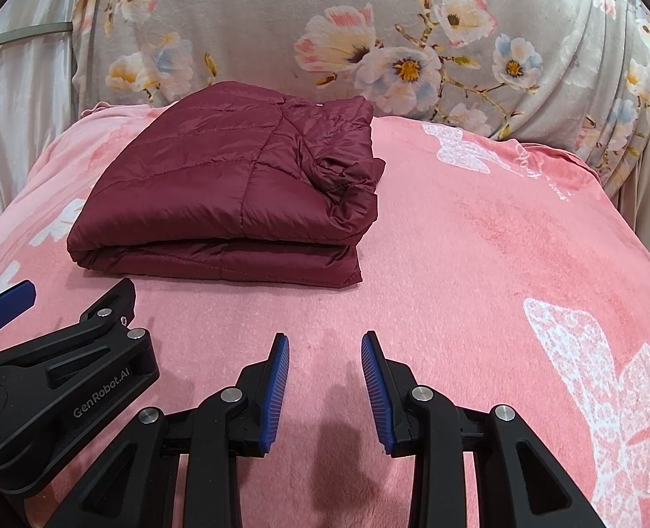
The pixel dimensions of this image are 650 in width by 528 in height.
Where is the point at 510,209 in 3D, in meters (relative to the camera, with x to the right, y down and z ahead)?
(0.253, -0.076, 0.318)

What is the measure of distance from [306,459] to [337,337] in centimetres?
7.3

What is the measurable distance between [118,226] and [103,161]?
1.455 feet

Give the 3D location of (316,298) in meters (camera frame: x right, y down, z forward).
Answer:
(-0.006, 0.023, 0.183)

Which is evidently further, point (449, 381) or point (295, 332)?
point (295, 332)

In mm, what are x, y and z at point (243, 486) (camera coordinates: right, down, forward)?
(-35, 96, 89)

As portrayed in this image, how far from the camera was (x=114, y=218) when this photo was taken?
0.501ft

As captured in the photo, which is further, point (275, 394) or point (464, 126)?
point (464, 126)

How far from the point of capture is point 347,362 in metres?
0.146

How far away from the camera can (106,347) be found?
70mm

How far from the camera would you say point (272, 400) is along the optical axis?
0.257 ft

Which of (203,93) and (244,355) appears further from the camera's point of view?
(203,93)

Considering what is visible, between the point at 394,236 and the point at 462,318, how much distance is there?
10.0 cm

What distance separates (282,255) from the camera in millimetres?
175

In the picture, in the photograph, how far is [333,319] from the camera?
169 millimetres

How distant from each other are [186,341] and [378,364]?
11.6cm

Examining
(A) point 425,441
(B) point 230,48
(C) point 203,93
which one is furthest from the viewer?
(B) point 230,48

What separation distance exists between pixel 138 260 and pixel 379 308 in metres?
0.175

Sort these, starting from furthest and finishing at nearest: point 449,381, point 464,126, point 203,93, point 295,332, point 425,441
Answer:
1. point 464,126
2. point 203,93
3. point 295,332
4. point 449,381
5. point 425,441

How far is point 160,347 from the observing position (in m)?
0.143

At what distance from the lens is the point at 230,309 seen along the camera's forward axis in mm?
171

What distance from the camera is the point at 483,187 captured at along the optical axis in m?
0.368

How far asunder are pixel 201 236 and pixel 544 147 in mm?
850
